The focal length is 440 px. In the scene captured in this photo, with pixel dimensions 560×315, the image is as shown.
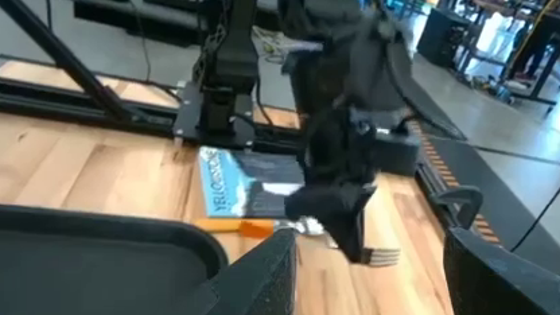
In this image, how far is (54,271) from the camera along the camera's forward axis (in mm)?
460

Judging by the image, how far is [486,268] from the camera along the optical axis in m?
0.081

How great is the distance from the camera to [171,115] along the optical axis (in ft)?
2.516

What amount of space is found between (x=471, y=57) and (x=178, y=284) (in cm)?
479.1

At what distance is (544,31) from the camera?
4002 mm

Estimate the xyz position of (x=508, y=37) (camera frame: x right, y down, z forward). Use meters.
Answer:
(2.452, -1.300, 4.438)

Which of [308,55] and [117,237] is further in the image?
[117,237]

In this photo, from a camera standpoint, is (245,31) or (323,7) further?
(245,31)

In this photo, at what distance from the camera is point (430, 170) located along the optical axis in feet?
2.655

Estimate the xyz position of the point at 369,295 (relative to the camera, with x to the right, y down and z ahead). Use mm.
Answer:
(111, 170, 523)

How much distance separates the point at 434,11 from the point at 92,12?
439.4cm

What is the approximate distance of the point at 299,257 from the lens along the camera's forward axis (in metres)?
0.556

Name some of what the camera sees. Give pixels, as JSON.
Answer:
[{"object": "fork", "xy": [370, 252]}]

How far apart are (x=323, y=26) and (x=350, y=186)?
0.491ft

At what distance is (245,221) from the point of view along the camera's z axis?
1.919 feet

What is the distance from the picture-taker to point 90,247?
1.632 ft

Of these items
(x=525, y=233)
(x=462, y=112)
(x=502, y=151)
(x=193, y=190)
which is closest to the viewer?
(x=193, y=190)

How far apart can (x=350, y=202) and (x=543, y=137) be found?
13.579 feet
